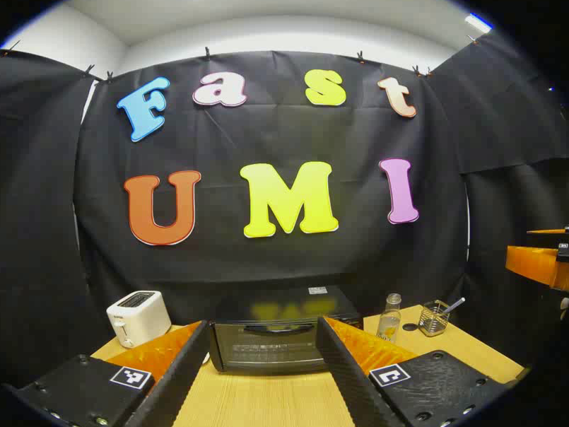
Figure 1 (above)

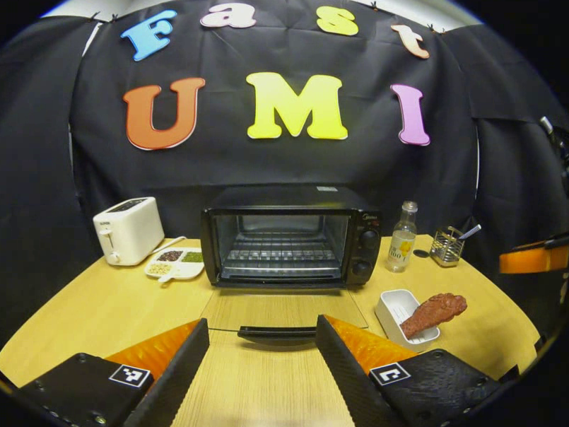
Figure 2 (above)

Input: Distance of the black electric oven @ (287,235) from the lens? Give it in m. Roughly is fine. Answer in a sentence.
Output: The z-distance from the camera to the black electric oven @ (287,235) is 0.59 m.
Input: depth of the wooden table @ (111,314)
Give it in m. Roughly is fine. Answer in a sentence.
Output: The camera is separated from the wooden table @ (111,314) by 0.30 m.
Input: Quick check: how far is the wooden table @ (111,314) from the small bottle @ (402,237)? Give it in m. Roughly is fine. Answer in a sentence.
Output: The real-world distance between the wooden table @ (111,314) and the small bottle @ (402,237) is approximately 0.64 m.
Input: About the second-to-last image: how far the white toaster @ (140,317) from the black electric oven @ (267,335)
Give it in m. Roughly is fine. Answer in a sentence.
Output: The 3D distance between the white toaster @ (140,317) and the black electric oven @ (267,335) comes to 0.37 m.
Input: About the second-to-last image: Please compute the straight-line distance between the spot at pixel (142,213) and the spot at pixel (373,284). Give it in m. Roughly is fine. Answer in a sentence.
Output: In the real scene, the spot at pixel (142,213) and the spot at pixel (373,284) are separated by 0.90 m, point to point.
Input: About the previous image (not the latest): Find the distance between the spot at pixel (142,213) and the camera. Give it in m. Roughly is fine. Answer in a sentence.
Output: The distance between the camera and the spot at pixel (142,213) comes out to 0.69 m.
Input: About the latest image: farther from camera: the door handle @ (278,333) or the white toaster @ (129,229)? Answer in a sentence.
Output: Of the door handle @ (278,333) and the white toaster @ (129,229), the one sitting further away is the white toaster.
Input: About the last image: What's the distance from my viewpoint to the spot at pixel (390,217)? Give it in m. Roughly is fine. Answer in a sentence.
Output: The z-distance from the camera to the spot at pixel (390,217) is 0.77 m.
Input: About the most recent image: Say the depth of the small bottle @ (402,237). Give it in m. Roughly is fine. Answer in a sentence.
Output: The small bottle @ (402,237) lies at roughly 0.45 m from the camera.
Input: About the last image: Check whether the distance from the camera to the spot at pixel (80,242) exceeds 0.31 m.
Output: Yes
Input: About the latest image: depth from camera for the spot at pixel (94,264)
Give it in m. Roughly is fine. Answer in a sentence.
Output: The distance from the camera to the spot at pixel (94,264) is 0.46 m.
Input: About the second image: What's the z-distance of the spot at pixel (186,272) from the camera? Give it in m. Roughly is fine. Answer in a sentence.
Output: Along the camera's viewing axis, the spot at pixel (186,272) is 0.46 m out.
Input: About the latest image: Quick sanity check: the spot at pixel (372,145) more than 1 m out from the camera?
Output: No
